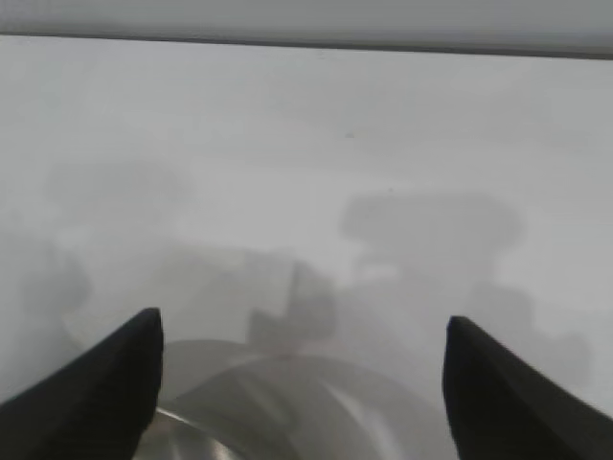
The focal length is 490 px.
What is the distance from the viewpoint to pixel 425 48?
34.7 centimetres

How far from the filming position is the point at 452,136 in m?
0.308

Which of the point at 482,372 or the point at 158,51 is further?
the point at 158,51

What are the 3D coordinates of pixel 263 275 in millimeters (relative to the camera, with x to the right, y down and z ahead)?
(-30, 36, 318)

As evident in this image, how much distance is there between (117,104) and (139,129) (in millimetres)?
31

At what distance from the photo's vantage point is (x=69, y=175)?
14.83 inches

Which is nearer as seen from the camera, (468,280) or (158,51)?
(468,280)

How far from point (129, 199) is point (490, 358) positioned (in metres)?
0.310

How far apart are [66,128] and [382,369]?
0.297 metres

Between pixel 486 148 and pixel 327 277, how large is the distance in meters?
0.126

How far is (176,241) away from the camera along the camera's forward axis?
340mm

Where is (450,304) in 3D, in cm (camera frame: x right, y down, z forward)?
(8.2, 4.9, 28.7)

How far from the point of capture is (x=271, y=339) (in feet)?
1.013

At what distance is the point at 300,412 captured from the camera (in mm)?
294

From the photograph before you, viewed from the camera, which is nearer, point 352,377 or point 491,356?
point 491,356

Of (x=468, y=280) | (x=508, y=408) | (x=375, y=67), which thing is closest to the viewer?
(x=508, y=408)

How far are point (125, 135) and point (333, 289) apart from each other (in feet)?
0.646

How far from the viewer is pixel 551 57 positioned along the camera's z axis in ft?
1.037

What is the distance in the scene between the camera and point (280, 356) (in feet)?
1.001

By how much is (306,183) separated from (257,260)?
0.197 ft

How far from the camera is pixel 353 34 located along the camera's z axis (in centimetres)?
35.7

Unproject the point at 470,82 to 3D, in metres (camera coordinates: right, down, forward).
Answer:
(0.103, -0.088, 0.317)

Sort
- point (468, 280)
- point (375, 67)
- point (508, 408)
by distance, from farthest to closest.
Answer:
point (375, 67) → point (468, 280) → point (508, 408)
